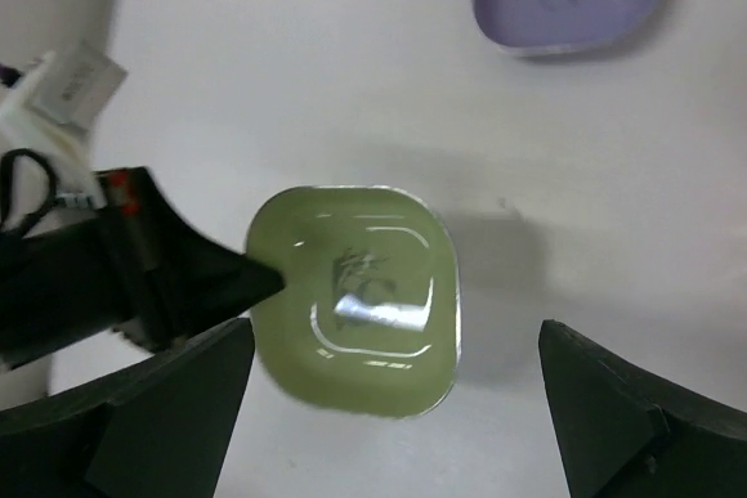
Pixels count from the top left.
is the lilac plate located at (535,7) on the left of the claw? no
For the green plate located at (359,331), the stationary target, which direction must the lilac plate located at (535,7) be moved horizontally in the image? left
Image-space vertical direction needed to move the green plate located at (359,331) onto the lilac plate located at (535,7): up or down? up
